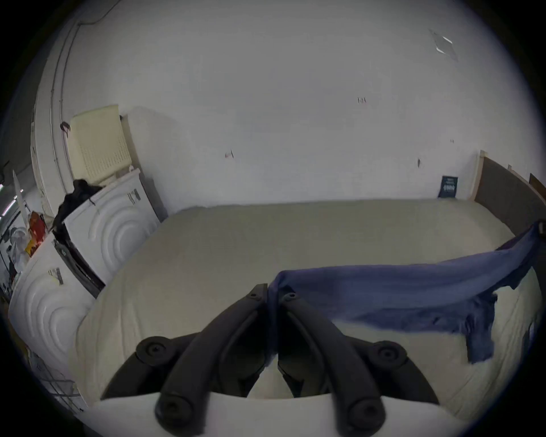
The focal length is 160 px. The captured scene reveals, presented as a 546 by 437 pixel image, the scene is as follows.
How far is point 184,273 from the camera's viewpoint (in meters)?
0.45

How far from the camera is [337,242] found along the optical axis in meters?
0.48

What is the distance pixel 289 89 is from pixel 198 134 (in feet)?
1.59

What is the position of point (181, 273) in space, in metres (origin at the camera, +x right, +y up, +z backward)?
(-0.299, -0.177, -0.451)

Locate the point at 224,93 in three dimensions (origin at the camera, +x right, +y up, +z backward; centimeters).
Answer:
(-22.3, 56.9, -56.4)

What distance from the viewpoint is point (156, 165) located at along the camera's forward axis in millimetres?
815

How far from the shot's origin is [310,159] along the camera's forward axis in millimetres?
683

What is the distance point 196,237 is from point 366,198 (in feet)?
2.68

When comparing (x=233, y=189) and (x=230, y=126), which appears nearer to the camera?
(x=230, y=126)

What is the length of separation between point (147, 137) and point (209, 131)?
0.48m

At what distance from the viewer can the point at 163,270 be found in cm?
47.1

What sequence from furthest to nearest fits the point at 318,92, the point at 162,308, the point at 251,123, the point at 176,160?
1. the point at 176,160
2. the point at 251,123
3. the point at 318,92
4. the point at 162,308

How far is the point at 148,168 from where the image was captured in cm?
83.0

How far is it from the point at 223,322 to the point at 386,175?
2.818 feet

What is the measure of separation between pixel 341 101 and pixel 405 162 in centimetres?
42.5

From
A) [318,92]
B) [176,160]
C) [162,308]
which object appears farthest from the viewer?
[176,160]

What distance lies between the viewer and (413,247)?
1.249 feet

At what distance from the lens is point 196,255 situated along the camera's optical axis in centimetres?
52.2

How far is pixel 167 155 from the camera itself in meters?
0.77

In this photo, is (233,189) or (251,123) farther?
(233,189)

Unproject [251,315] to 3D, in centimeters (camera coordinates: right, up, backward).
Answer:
(-1.2, -5.1, -7.5)

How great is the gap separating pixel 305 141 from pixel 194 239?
2.065ft

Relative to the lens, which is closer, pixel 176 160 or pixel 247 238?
pixel 247 238
